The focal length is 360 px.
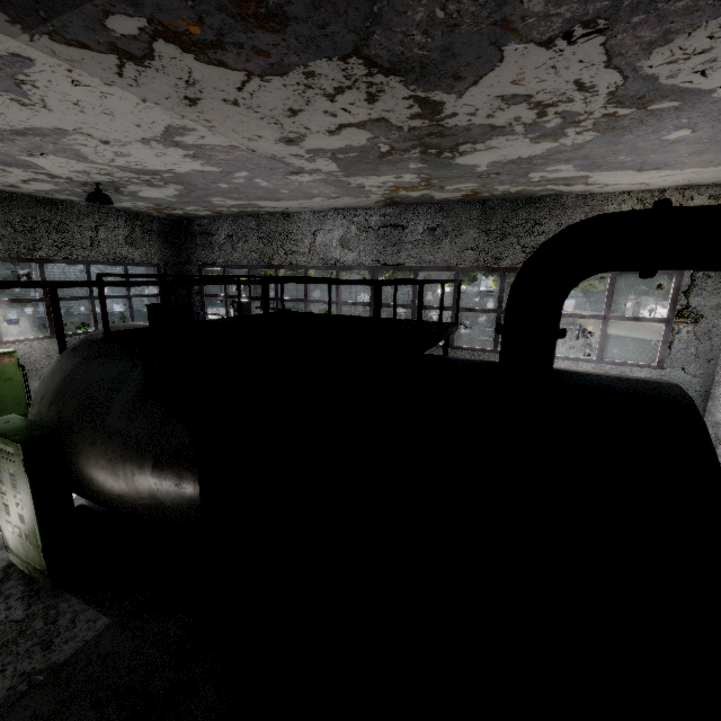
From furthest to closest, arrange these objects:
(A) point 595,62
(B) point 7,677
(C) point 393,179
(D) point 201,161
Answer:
1. (C) point 393,179
2. (D) point 201,161
3. (B) point 7,677
4. (A) point 595,62

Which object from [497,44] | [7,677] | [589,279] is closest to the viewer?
[497,44]

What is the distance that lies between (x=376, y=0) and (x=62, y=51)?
10.6 ft

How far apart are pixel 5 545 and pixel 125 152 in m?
7.10

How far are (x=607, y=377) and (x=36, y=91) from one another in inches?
299

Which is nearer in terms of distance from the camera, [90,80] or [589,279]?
[90,80]

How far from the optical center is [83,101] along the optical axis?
15.5 feet

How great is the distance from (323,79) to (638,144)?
5184mm

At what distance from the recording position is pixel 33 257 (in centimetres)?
1091

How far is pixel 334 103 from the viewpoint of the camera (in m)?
4.61

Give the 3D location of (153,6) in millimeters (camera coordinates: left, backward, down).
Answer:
(1716, -2992, -2941)

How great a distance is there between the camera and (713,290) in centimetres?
841

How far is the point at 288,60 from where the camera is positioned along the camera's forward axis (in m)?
3.71

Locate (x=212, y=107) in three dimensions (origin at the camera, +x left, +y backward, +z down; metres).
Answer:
(1.97, -4.80, -3.37)

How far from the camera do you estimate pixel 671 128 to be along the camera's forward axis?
517 cm

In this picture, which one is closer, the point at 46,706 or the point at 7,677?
the point at 46,706

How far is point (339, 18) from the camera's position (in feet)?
10.1

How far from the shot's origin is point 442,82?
13.4ft

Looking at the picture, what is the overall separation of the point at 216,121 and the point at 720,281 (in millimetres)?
10982

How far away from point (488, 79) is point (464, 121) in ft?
3.59

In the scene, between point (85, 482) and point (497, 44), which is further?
point (85, 482)

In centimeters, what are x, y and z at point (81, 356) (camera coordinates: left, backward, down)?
(474, -613, -7)

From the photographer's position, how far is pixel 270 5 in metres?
2.95
